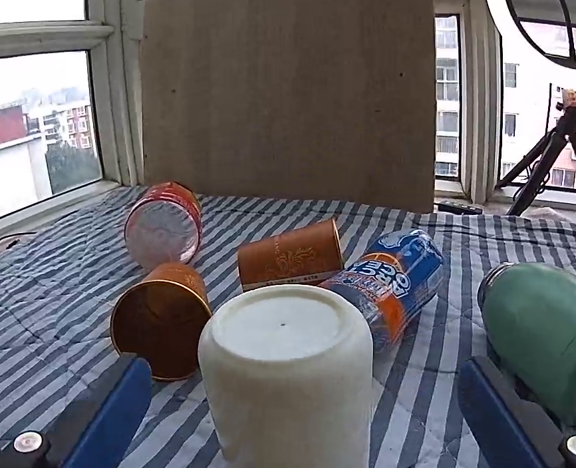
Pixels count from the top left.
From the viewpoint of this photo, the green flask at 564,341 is 17.6 cm away.
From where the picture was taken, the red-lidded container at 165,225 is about 41.1 cm away.
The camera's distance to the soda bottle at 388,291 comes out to 25.0 cm.
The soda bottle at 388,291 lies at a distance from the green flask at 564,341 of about 11.3 cm.
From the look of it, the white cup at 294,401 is 13.1 cm from the camera.
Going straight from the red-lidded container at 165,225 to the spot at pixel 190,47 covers 42.0 cm.
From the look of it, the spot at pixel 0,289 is 39.8 cm from the camera.
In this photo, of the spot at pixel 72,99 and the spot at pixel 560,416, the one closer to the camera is the spot at pixel 560,416.
